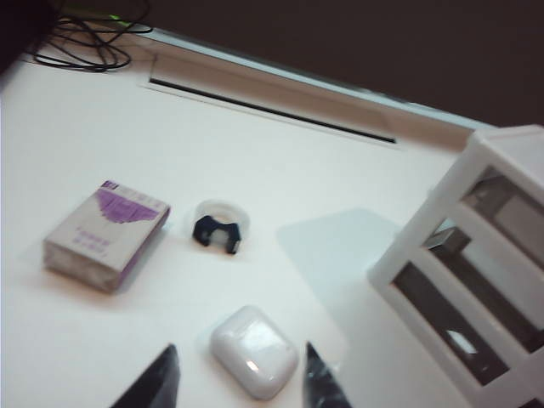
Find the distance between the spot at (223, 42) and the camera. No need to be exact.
58 centimetres

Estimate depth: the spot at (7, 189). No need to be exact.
29 centimetres

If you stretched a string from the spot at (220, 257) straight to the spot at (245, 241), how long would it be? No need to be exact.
3 centimetres

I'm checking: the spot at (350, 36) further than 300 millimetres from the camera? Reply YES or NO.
YES

